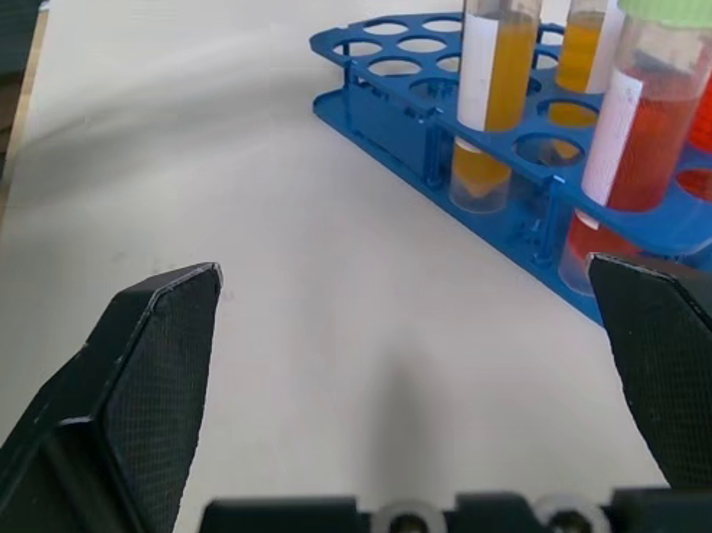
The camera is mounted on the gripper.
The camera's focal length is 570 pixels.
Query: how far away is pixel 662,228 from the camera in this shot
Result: 0.195m
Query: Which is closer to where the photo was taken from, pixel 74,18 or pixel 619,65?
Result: Pixel 619,65
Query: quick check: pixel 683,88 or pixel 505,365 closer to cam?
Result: Pixel 683,88
